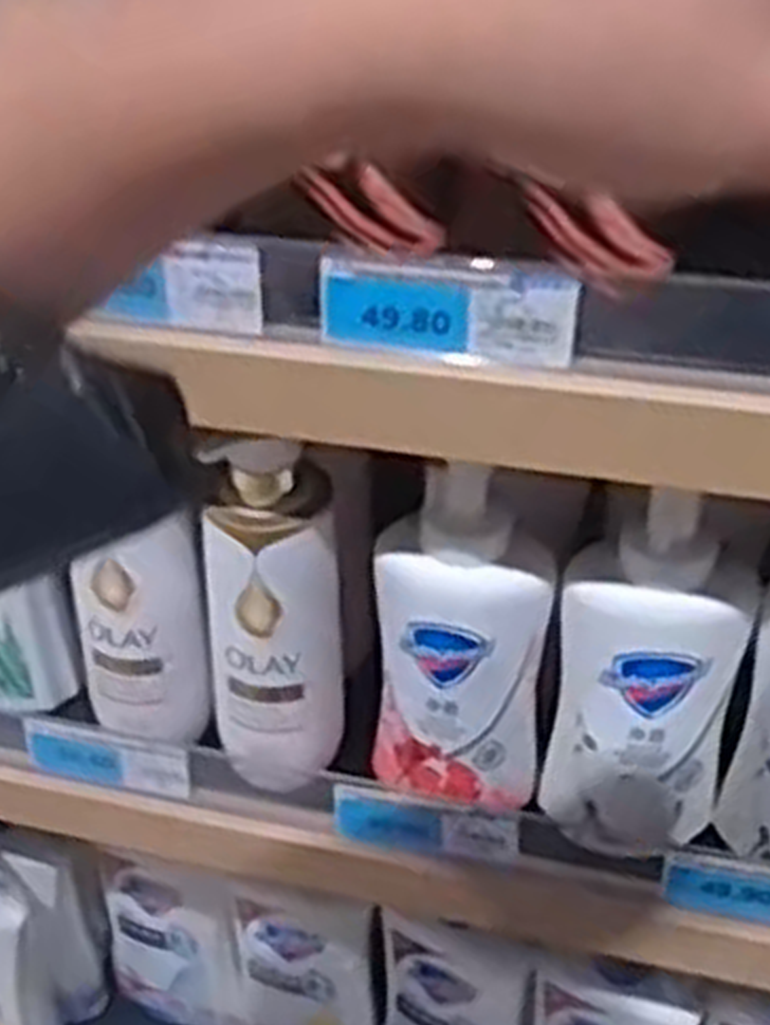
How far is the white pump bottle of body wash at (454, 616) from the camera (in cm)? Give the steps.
Edge pixels: (478, 465), (443, 802)
Physical size ≈ 17.1 cm
Apparent size = √((478 − 443)² + (802 − 465)²) = 339 px
Focal length ≈ 1450 px
Distance = focal length × physical size ÷ apparent size = 1450 × 17.1 ÷ 339 = 73.1 cm
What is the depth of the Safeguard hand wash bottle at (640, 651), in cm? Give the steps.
Edge pixels: (687, 491), (608, 856)
Physical size ≈ 18.2 cm
Apparent size = √((687 − 608)² + (856 − 491)²) = 373 px
Distance = focal length × physical size ÷ apparent size = 1450 × 18.2 ÷ 373 = 70.8 cm
